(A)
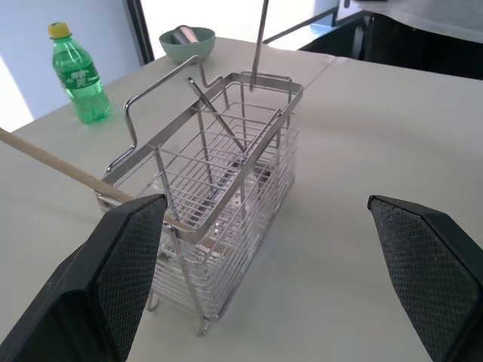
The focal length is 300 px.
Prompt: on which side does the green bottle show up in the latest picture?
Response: Left.

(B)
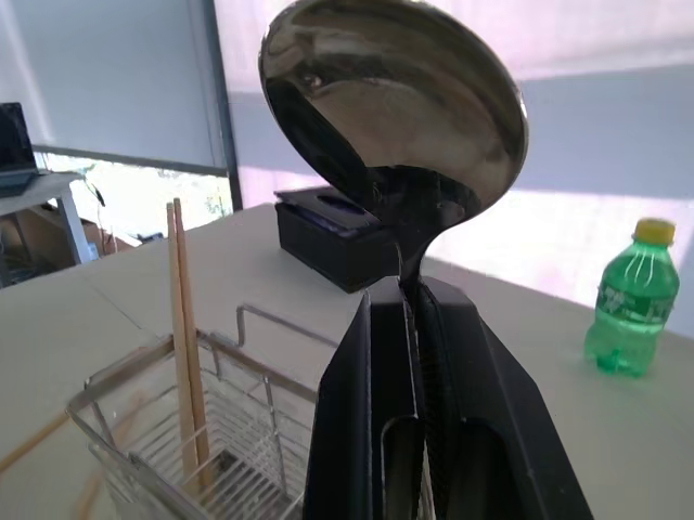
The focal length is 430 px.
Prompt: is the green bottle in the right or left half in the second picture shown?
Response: Right.

